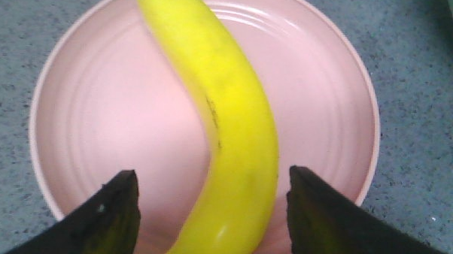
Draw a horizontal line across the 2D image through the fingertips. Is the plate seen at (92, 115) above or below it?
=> Above.
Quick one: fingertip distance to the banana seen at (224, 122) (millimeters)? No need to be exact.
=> 80 millimeters.
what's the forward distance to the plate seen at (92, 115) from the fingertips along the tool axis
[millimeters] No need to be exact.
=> 118 millimeters.
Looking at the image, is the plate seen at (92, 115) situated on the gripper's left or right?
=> Left.
